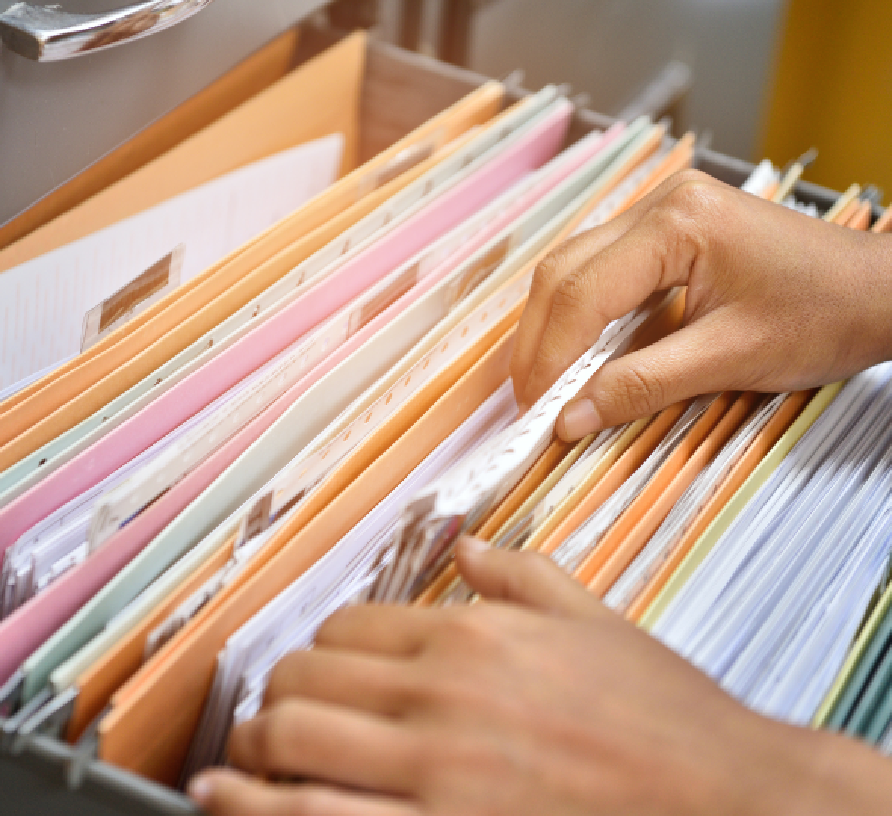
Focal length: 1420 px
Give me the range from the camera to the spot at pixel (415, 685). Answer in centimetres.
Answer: 44.2 cm.
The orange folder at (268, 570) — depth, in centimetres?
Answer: 48.2 cm.
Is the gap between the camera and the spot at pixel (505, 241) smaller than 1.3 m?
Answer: Yes.
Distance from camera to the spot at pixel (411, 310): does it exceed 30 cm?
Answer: Yes.
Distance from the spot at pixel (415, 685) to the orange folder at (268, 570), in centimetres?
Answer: 7.2 cm.
